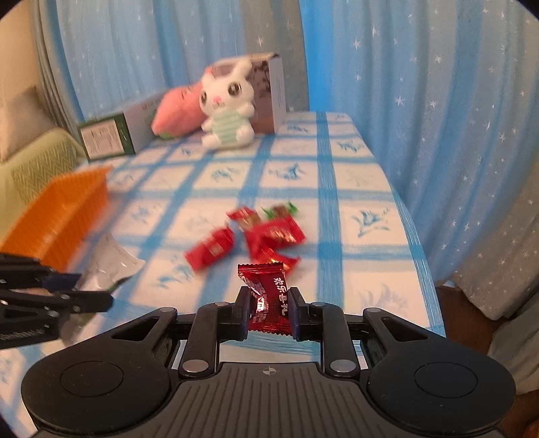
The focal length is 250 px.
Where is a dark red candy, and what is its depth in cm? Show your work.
Position in the image: (265, 293)
Edge pixels: (261, 263), (267, 333)
Size in pixels = sqrt((267 - 261)^2 + (333 - 263)^2) = 70 px
True size: about 4.2 cm
Depth = focal length * true size / size in pixels = 250 * 4.2 / 70 = 15.0 cm
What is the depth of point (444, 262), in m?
0.879
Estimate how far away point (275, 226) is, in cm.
28.9
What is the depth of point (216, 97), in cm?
44.3
